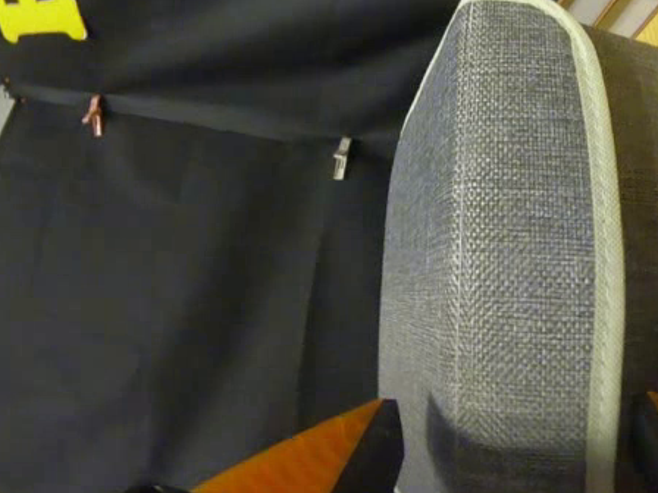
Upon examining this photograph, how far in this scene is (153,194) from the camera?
1156mm

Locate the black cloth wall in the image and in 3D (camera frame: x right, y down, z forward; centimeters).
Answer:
(150, 279), at (-42.7, 9.1, 107.7)

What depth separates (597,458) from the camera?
0.106 meters

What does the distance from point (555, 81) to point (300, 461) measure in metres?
0.144

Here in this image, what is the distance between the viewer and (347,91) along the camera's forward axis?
106.6 cm

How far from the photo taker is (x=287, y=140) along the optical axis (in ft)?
4.001

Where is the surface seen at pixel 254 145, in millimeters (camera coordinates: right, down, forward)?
(-202, -282, 1211)

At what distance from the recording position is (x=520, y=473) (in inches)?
4.45

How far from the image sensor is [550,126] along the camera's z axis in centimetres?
12.3

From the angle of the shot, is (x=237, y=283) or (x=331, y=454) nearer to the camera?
(x=331, y=454)

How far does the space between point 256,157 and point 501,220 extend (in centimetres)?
112.9

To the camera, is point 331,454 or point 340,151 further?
point 340,151

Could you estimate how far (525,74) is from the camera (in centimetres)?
12.9

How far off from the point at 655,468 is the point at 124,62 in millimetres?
1310

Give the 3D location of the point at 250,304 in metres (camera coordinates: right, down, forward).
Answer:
(-0.182, 0.146, 1.071)

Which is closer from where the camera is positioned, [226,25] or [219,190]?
[226,25]

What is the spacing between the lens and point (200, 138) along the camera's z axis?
1.217m
